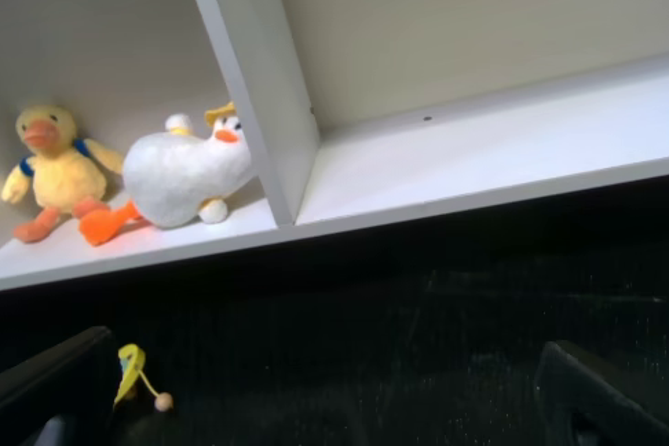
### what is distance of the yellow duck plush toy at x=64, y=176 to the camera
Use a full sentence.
Relative to the camera, the yellow duck plush toy at x=64, y=176 sits at a depth of 0.431 m.

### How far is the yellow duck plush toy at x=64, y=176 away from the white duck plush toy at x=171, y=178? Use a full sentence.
Measured point to point, the yellow duck plush toy at x=64, y=176 and the white duck plush toy at x=171, y=178 are 0.162 m apart.

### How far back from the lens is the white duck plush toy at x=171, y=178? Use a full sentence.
Relative to the camera, the white duck plush toy at x=171, y=178 sits at a depth of 0.342 m.

